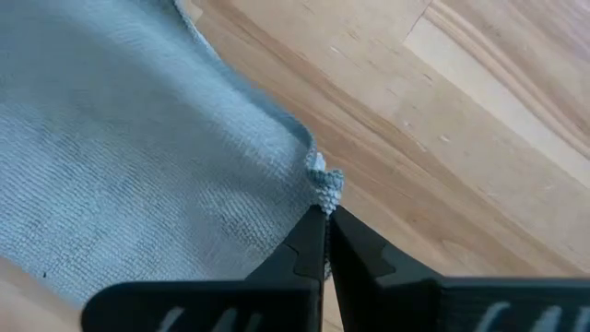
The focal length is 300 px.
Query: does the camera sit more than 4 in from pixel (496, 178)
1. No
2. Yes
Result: 2.
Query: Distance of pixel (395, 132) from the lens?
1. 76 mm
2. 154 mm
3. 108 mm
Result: 2.
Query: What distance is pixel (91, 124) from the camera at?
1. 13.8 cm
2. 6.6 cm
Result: 1.
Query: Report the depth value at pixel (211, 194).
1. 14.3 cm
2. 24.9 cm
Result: 1.
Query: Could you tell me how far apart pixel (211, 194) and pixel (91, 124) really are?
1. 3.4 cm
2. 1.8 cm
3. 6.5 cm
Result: 3.
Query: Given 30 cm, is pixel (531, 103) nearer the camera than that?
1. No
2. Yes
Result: 2.
